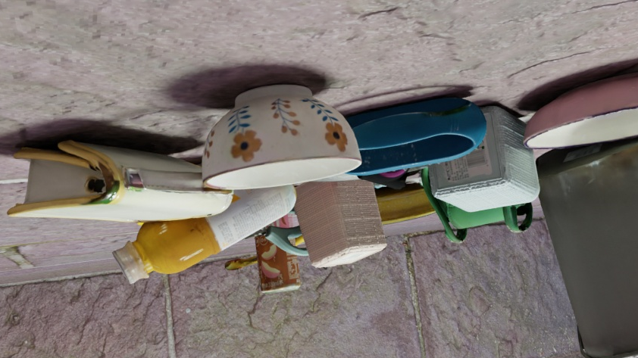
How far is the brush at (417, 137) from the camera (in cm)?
59.3
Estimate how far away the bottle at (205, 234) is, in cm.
72.1
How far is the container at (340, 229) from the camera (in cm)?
93.4
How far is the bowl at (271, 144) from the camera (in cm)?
50.3
